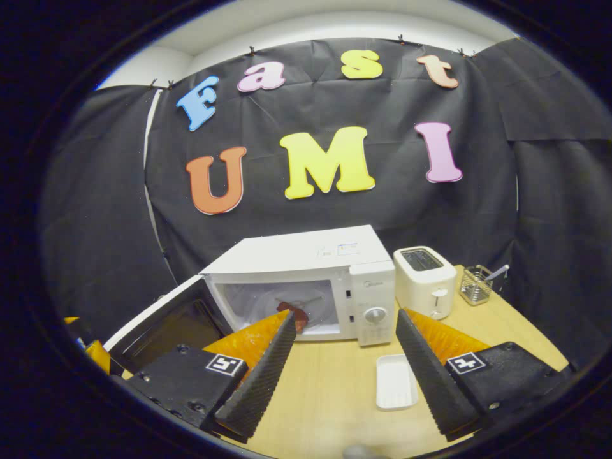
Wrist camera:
What distance is the point at 400,117 from the camera at in centimetres? Just the number.
=> 66.7
Work out how far the point at 333,376 is from the camera's viewpoint. Answer in centimetres. Just the number.
=> 32.5
If you measured straight from the point at 229,111 to the point at 354,190 with a ruler, what would you get in centimetres? Just the number.
=> 70.4
